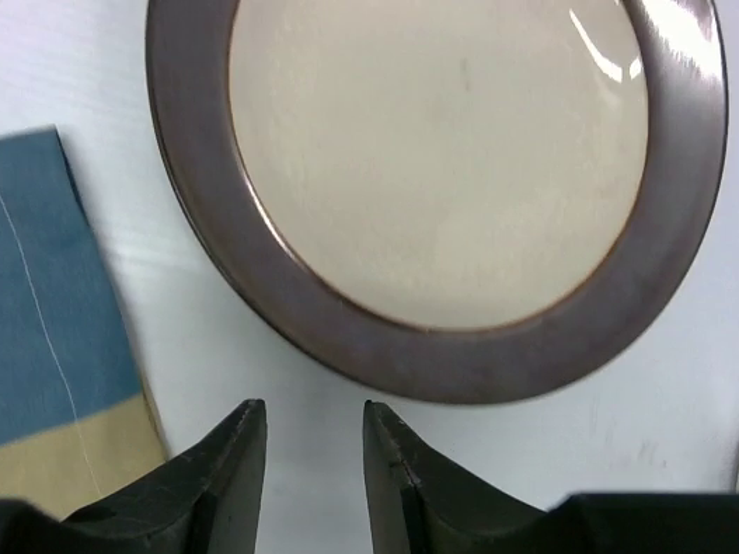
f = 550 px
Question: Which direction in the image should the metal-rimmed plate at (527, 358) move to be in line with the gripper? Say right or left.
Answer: Left

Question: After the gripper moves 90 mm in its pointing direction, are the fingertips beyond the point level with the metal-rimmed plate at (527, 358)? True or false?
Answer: True

